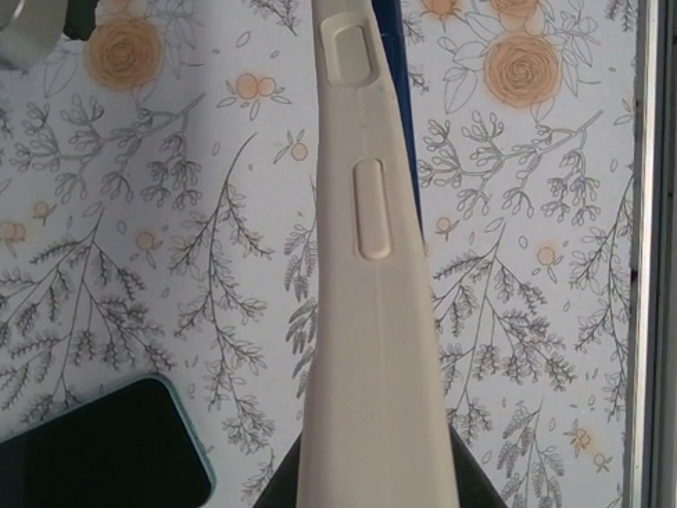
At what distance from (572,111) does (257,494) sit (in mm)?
284

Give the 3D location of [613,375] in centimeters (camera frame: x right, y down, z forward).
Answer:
(14.1, 6.2, 30.2)

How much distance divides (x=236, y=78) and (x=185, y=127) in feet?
0.117

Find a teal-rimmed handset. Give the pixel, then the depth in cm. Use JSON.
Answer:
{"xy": [49, 469], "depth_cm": 30.1}

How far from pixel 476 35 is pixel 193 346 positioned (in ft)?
0.701

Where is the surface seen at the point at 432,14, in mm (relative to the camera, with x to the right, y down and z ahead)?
(48, -122, 302)

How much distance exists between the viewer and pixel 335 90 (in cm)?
9.1

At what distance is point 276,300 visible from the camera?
0.305m

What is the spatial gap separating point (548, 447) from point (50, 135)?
298 mm

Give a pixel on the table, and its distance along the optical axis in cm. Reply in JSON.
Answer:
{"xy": [124, 226], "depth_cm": 30.7}

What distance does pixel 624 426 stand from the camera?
302mm

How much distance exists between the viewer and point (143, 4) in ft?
1.002

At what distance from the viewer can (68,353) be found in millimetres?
308

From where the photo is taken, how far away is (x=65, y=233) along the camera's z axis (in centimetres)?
30.7

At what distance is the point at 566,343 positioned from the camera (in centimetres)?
30.2

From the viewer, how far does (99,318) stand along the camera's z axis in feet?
1.009
